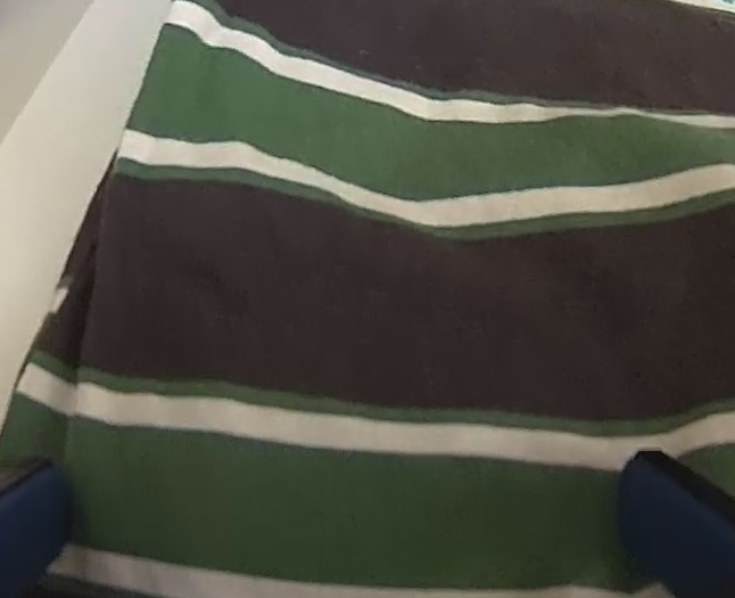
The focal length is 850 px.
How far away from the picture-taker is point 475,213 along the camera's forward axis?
17.6 centimetres

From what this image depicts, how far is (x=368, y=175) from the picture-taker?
0.180 metres

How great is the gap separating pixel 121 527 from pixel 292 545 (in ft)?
0.102

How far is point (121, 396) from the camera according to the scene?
6.08 inches

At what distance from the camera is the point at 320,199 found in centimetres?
17.6

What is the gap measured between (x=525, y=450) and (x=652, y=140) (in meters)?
0.080

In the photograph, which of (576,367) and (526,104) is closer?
(576,367)

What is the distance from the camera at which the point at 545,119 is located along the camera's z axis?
189mm

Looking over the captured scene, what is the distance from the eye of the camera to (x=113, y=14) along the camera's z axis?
8.70 inches

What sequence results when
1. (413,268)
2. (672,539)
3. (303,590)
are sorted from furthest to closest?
1. (413,268)
2. (303,590)
3. (672,539)

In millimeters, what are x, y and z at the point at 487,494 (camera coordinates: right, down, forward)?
(22, 35, 148)

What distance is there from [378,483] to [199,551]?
3.4 centimetres

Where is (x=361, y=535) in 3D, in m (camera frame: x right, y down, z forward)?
(-0.001, 0.042, 0.145)

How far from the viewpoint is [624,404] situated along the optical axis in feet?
0.512

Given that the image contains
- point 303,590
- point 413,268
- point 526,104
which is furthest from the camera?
point 526,104

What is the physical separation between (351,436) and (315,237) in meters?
0.043

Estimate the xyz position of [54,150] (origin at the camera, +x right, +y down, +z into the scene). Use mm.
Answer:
(-77, -36, 196)

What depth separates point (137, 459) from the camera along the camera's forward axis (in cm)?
14.9

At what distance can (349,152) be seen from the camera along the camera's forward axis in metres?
0.183

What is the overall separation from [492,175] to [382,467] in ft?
0.225

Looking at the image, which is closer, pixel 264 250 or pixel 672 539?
pixel 672 539

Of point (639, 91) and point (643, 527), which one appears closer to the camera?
point (643, 527)
